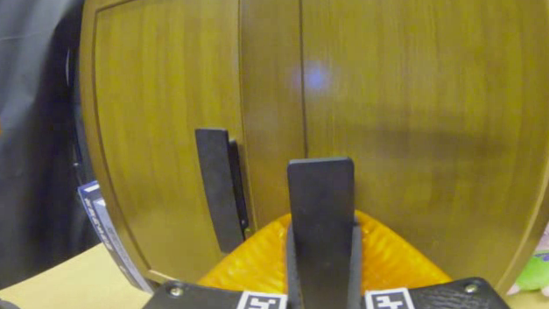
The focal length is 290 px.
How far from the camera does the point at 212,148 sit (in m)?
0.231

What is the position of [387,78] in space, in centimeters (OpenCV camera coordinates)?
(6.5, -4.9, 14.7)

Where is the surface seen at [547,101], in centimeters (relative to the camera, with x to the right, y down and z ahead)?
(20.7, -3.4, 13.6)

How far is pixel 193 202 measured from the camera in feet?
1.005

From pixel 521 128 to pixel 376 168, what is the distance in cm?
12.0

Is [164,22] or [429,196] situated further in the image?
[164,22]

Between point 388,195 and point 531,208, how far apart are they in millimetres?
161

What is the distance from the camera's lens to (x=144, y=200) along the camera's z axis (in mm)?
338

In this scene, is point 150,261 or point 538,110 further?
point 150,261

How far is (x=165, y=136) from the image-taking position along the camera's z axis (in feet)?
0.938

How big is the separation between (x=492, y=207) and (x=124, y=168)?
397 mm

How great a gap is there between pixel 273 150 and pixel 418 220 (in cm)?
12.1

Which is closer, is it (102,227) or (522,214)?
(522,214)

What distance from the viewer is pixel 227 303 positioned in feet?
0.254

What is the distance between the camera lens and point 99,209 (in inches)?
15.59

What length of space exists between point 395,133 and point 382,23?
0.076 meters

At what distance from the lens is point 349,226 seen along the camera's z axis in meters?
0.128

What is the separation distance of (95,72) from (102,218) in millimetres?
267

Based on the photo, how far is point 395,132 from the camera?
159mm

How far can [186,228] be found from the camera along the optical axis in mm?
330

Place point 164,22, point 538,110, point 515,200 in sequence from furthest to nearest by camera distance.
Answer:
point 164,22 > point 515,200 > point 538,110

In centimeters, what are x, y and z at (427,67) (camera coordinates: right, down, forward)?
(9.0, -5.6, 14.0)

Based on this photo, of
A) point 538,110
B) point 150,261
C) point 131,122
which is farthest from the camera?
point 150,261
